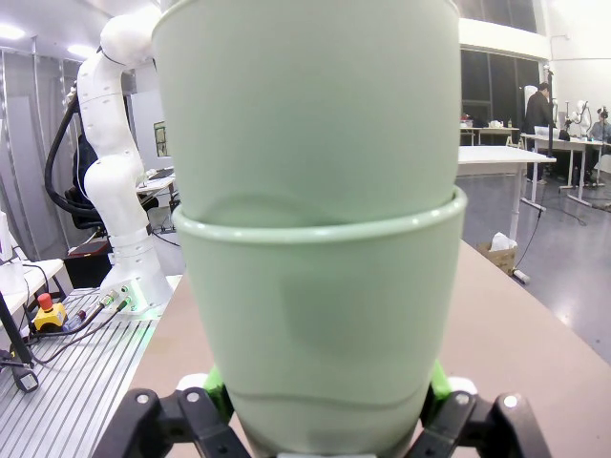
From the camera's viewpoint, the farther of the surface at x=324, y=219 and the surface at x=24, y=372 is the surface at x=24, y=372.
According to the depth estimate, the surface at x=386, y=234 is 6.1 cm from the camera.
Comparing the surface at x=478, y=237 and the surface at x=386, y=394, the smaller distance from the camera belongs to the surface at x=386, y=394.
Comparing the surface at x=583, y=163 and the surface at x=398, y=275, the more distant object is the surface at x=583, y=163.
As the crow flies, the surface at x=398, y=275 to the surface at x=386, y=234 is 1.0 cm.
